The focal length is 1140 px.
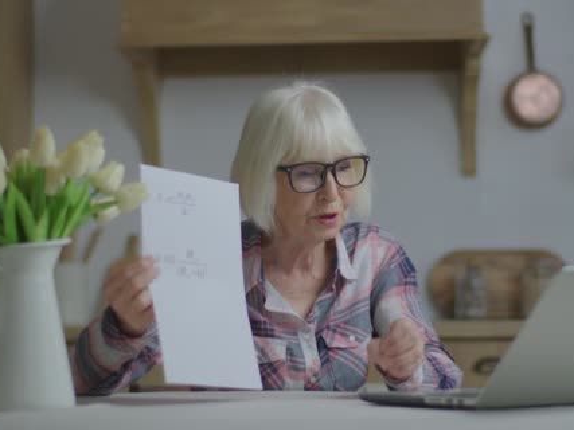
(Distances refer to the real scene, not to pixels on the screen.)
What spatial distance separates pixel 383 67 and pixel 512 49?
394mm

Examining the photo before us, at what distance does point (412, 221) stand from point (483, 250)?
229mm

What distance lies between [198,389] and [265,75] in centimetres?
182

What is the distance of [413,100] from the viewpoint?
339 centimetres

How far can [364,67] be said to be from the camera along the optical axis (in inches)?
134

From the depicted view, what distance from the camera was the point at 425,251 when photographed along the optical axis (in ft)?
11.1

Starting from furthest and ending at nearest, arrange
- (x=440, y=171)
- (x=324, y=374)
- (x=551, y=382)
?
(x=440, y=171) → (x=324, y=374) → (x=551, y=382)

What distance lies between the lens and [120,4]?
3.41m

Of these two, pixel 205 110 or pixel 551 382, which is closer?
pixel 551 382

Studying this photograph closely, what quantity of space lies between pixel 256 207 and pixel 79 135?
1.86 m

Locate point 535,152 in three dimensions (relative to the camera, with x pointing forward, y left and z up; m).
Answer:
(3.37, -0.74, 0.19)

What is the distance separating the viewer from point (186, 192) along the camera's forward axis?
1.25 meters

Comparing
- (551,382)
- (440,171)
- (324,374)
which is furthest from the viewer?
(440,171)

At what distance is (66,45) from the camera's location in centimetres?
350

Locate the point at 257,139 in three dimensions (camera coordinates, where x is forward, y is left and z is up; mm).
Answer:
(1732, 45, 116)

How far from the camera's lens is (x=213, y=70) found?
344cm

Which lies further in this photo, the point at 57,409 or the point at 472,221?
the point at 472,221

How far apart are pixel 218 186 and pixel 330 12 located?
6.24ft

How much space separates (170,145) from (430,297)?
2.98ft

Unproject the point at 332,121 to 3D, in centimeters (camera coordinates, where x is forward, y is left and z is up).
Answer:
(173, -7, 14)

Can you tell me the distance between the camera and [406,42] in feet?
10.9

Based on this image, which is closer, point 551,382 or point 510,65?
point 551,382

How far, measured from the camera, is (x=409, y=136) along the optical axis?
11.1 ft
